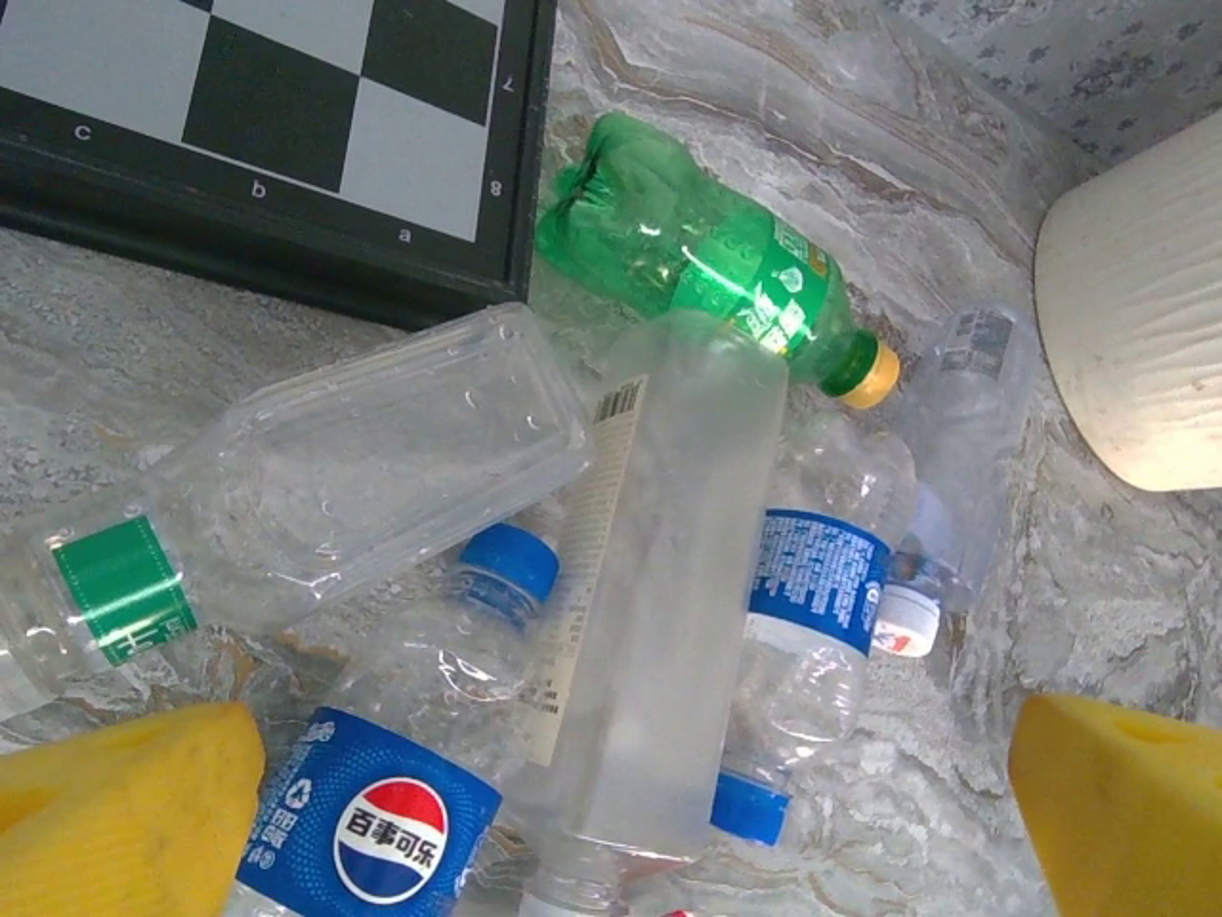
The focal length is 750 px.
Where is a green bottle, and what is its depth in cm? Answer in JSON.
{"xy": [652, 234], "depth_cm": 25.6}
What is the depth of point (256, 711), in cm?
21.3
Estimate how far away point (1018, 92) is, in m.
0.54
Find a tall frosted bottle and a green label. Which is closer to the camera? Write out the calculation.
Tall frosted bottle: at (608, 801), depth ≈ 20.6 cm
Green label: at (125, 587), depth ≈ 16.2 cm
Compare the depths: 16.2 < 20.6
Closer: green label
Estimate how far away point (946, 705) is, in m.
0.36
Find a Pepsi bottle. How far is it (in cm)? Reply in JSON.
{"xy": [379, 807], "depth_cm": 17.3}
